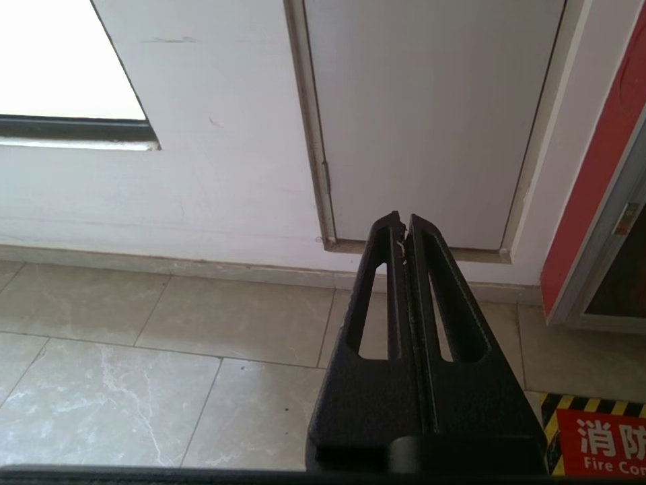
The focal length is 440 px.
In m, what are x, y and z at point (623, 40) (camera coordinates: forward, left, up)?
(0.767, -0.563, 0.380)

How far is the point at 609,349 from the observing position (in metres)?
1.20

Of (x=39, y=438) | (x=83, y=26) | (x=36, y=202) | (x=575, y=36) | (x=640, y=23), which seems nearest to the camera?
(x=640, y=23)

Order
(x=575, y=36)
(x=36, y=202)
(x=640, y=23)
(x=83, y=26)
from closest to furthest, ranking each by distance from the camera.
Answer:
(x=640, y=23), (x=575, y=36), (x=83, y=26), (x=36, y=202)

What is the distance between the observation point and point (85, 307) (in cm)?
156.3

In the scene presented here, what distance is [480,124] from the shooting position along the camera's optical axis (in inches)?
39.16

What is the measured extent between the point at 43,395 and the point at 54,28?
1.01m

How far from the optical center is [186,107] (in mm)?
1093

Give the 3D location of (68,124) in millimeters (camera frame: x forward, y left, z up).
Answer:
(1289, 701, 329)

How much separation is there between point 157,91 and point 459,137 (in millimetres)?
729

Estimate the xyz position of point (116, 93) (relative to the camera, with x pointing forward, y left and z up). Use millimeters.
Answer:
(1193, 532, 388)

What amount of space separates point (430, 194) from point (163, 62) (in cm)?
71.9

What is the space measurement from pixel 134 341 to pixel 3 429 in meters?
0.39

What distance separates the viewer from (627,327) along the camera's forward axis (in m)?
1.07

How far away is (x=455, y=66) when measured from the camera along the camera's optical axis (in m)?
0.91

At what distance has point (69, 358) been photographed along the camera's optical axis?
1.44 meters

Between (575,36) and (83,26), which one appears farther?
(83,26)

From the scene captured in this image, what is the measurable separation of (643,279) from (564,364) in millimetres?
366

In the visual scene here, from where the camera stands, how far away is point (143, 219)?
1.45 m

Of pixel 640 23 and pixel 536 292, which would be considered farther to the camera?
pixel 536 292

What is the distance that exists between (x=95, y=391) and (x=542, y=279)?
135.2cm

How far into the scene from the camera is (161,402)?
4.266 ft

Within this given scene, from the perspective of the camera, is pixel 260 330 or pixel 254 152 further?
pixel 260 330
